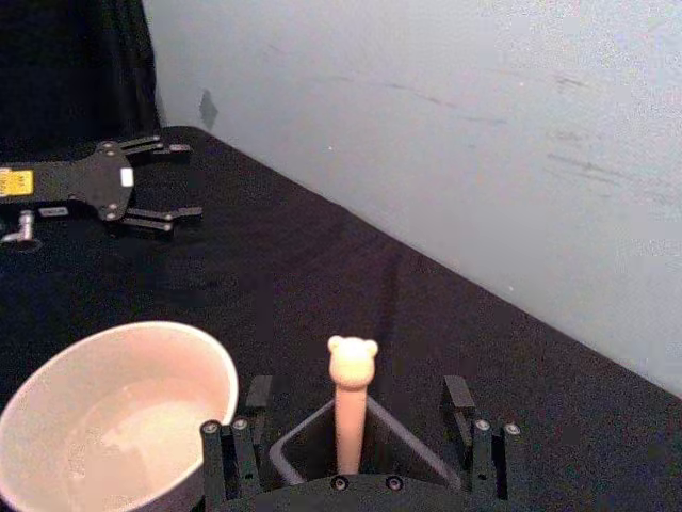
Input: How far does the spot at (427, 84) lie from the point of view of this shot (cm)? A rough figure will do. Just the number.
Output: 43
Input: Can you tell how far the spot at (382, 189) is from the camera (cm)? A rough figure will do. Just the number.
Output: 53
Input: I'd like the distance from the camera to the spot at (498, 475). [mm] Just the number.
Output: 122
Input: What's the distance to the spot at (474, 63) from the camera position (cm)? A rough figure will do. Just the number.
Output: 38
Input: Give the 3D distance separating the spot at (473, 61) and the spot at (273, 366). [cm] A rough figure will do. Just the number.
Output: 33
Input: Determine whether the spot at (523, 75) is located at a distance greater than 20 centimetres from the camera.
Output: yes
